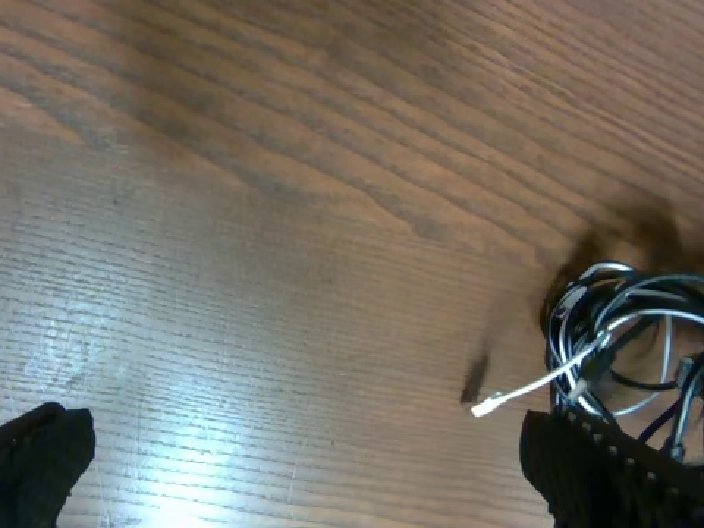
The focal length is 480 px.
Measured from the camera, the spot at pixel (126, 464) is 0.230 metres away.
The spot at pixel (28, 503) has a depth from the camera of 0.076 metres.
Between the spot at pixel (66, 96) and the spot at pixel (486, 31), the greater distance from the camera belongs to the spot at pixel (486, 31).
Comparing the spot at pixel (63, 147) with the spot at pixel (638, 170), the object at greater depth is the spot at pixel (638, 170).
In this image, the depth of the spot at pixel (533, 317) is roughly 0.294 metres.
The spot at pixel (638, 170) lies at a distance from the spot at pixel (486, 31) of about 0.130 metres.
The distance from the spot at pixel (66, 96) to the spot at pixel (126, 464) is 0.176 metres.
